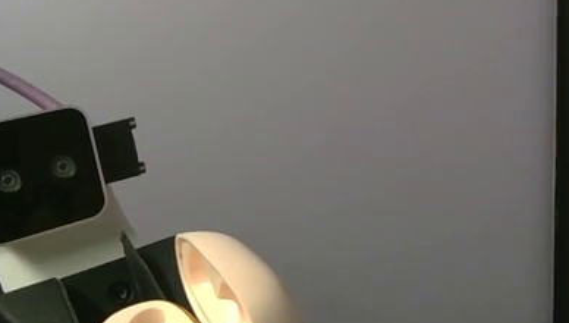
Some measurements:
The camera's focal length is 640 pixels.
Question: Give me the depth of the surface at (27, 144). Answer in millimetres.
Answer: Close to 223 millimetres.

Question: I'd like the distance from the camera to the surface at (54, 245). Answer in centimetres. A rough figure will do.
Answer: The camera is 23 centimetres from the surface at (54, 245).

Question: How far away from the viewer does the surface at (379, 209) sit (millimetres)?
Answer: Estimated at 827 millimetres.

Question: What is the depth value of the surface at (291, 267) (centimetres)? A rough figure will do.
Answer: It's about 80 centimetres away.

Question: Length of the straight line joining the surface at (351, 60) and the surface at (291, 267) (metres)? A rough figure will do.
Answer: Just about 0.26 metres.

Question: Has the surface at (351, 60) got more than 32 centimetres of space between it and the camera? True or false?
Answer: true

